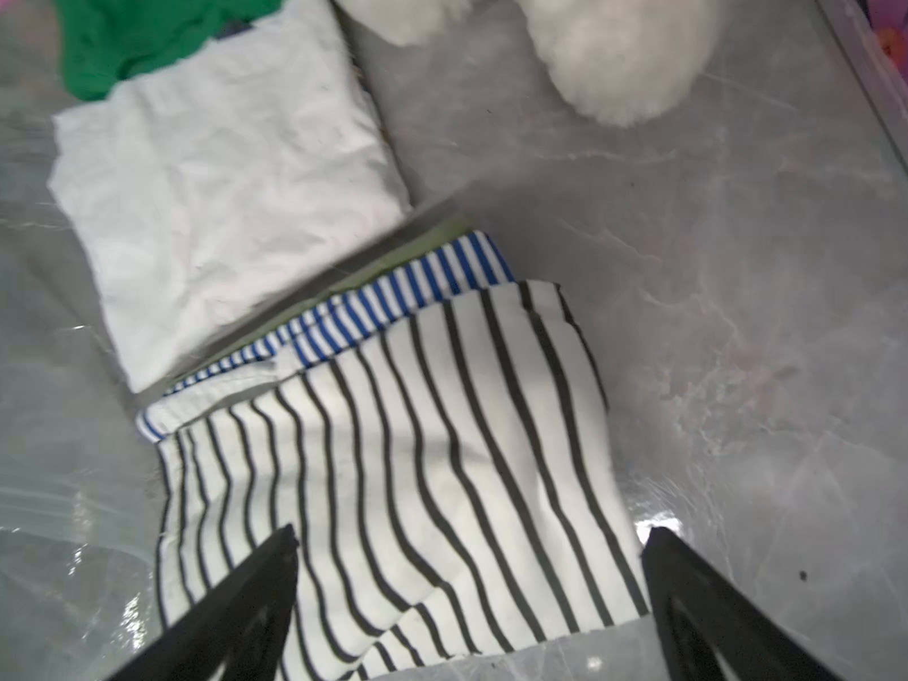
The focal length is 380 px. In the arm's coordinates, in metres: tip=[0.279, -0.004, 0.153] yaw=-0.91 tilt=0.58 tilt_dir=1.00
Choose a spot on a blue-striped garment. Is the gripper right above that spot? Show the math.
Blue-striped garment: pixel (399, 295)
Going straight down, the gripper lands at: (491, 475)
Offset right in the picture: about -0.052 m
Offset up in the picture: about 0.077 m
Picture right, in the arm's axes = (cos(yaw), sin(yaw)) = (cos(-0.91), sin(-0.91)) = (0.614, -0.790)
Picture up, in the arm's axes = (-sin(yaw), cos(yaw)) = (0.790, 0.614)
Move = offset right * picture right + offset up * picture up = -0.052 * (0.614, -0.790) + 0.077 * (0.790, 0.614) = (0.029, 0.088) m
Target = tip + move = (0.279, -0.004) + (0.029, 0.088) = (0.308, 0.084) m
Length of the move = sqrt(0.029^2 + 0.088^2) = 0.093 m
Lined up (within 0.02 m)? 0.093 >= 0.02, so no
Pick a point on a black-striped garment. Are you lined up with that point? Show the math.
Black-striped garment: pixel (428, 443)
Going straight down, the gripper lands at: (491, 475)
Offset right in the picture: about -0.029 m
Offset up in the picture: about 0.010 m
Picture right, in the arm's axes = (cos(yaw), sin(yaw)) = (cos(-0.91), sin(-0.91)) = (0.614, -0.790)
Picture up, in the arm's axes = (-sin(yaw), cos(yaw)) = (0.790, 0.614)
Move = offset right * picture right + offset up * picture up = -0.029 * (0.614, -0.790) + 0.010 * (0.790, 0.614) = (-0.010, 0.029) m
Target = tip + move = (0.279, -0.004) + (-0.010, 0.029) = (0.269, 0.025) m
Length of the move = sqrt((-0.010)^2 + 0.029^2) = 0.031 m
Lined up (within 0.02 m)? 0.031 >= 0.02, so no
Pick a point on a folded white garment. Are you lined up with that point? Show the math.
Folded white garment: pixel (222, 194)
Going straight down, the gripper lands at: (491, 475)
Offset right in the picture: about -0.181 m
Offset up in the picture: about 0.146 m
Picture right, in the arm's axes = (cos(yaw), sin(yaw)) = (cos(-0.91), sin(-0.91)) = (0.614, -0.790)
Picture up, in the arm's axes = (-sin(yaw), cos(yaw)) = (0.790, 0.614)
Move = offset right * picture right + offset up * picture up = -0.181 * (0.614, -0.790) + 0.146 * (0.790, 0.614) = (0.004, 0.233) m
Target = tip + move = (0.279, -0.004) + (0.004, 0.233) = (0.283, 0.229) m
Length of the move = sqrt(0.004^2 + 0.233^2) = 0.233 m
Lined up (within 0.02 m)? 0.233 >= 0.02, so no
